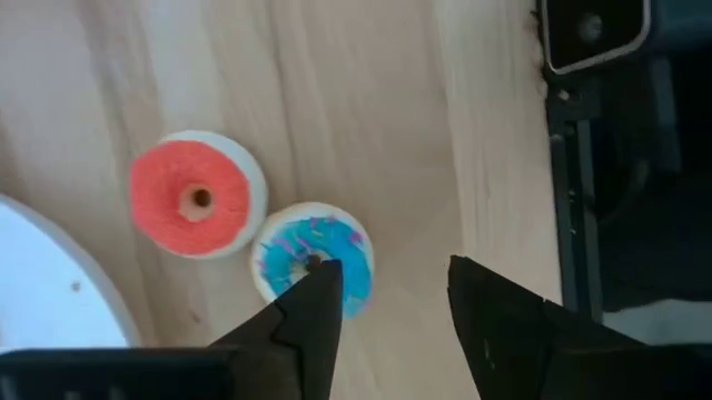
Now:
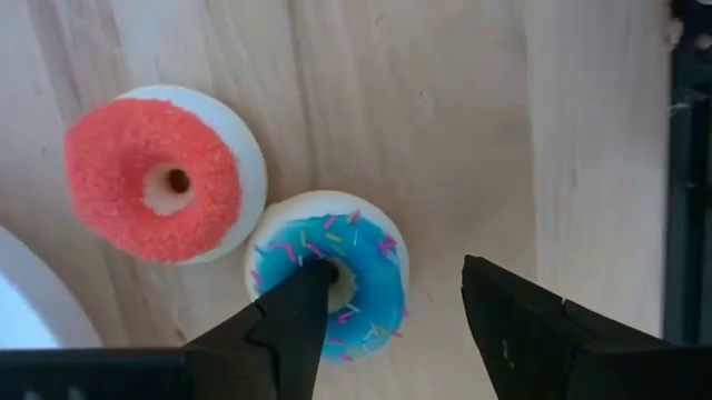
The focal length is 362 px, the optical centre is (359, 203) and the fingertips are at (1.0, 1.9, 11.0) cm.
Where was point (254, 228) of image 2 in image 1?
[258, 228]
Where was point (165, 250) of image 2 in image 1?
[194, 246]
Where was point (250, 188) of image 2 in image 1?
[256, 200]
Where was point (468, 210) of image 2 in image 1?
[412, 211]
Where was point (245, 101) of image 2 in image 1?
[250, 139]
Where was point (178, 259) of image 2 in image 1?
[203, 252]
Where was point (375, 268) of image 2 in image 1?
[348, 254]
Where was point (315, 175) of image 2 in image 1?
[298, 186]
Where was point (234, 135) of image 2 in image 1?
[244, 163]
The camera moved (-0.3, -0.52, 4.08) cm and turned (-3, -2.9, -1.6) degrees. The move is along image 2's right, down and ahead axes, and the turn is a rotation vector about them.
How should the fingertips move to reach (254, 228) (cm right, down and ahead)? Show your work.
Match in image 1: (258, 228)
Lens distortion: small
With the camera's turn undone = (258, 228) rotated by (3, 2.9, 1.6) degrees = (277, 206)
Parallax in x = 277 - 254 = 23 px
Pixels from centre = 277 - 359 = -82 px
Depth = (focal length * move right - pixels from centre * move ahead) / parallax = (362 * (-0.3) - (-82) * 4.08) / 23 = (-108.6 - (-334.56)) / 23 = 225.96 / 23 = 9.8 cm
Right of the camera = (x - centre x) * depth / focal length = (254 - 359) * 9.8 / 362 = -2.8 cm
Down from the camera = (y - centre y) * depth / focal length = (228 - 203) * 9.8 / 362 = 0.7 cm
From the fingertips = (right, down, depth) - fingertips = (-2.8, 0.7, 9.8) - (1.0, 1.9, 11.0) = (-3.8, -1.2, -1.2) cm
Would closing now pinch that exact spot? maybe
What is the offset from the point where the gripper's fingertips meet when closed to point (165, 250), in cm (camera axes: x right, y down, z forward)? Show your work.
Match in image 1: (194, 246)
Lens distortion: small
With the camera's turn undone = (194, 246) rotated by (3, 2.9, 1.6) degrees = (215, 222)
Parallax in x = 215 - 165 = 50 px
Pixels from centre = 215 - 359 = -144 px
Depth = (focal length * move right - pixels from centre * move ahead) / parallax = (362 * (-0.3) - (-144) * 4.08) / 50 = (-108.6 - (-587.52)) / 50 = 478.92 / 50 = 9.6 cm
Right of the camera = (x - centre x) * depth / focal length = (165 - 359) * 9.6 / 362 = -5.1 cm
Down from the camera = (y - centre y) * depth / focal length = (250 - 203) * 9.6 / 362 = 1.2 cm
From the fingertips = (right, down, depth) - fingertips = (-5.1, 1.2, 9.6) - (1.0, 1.9, 11.0) = (-6.1, -0.7, -1.4) cm
Would closing now pinch that exact spot? no
